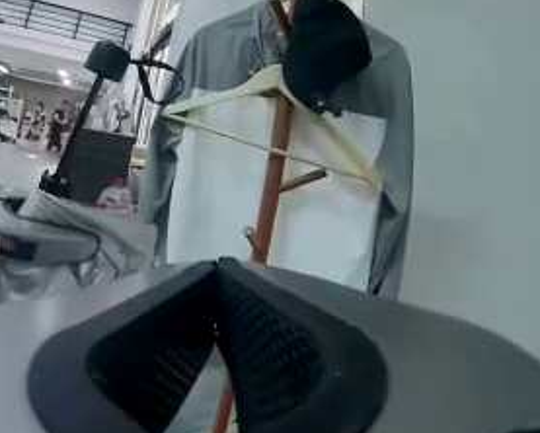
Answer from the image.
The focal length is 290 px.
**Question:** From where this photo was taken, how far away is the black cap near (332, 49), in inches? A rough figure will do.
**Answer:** 16 inches.

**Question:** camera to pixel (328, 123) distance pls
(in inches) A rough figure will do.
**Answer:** 19 inches.

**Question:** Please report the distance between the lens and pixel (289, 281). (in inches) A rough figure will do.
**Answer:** 4 inches.

